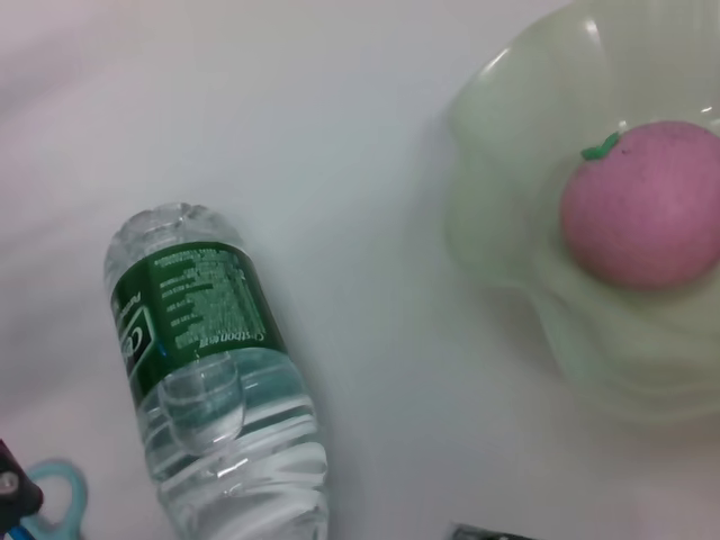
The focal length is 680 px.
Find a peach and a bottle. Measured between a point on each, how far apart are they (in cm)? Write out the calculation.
Peach: at (641, 203), depth ~ 24.4 cm
Bottle: at (214, 370), depth ~ 23.0 cm
Gap in the image plane ~ 16.0 cm
Depth gap = 24.4 - 23.0 = 1.4 cm
Distance = sqrt(gap in the image plane**2 + depth gap**2) = sqrt(16.0**2 + 1.4**2) = 16.1 cm
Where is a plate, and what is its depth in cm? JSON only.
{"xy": [507, 100], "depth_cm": 29.5}
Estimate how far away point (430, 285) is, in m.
0.302
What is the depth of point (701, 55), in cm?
31.0
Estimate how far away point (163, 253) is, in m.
0.260
